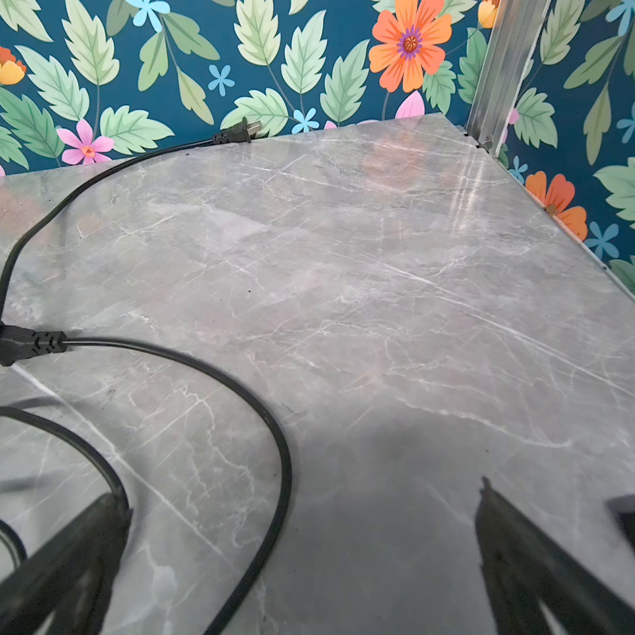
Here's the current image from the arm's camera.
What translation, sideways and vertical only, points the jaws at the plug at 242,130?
2.2 in left / 3.0 in up
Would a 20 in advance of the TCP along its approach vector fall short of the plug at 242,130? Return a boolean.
False
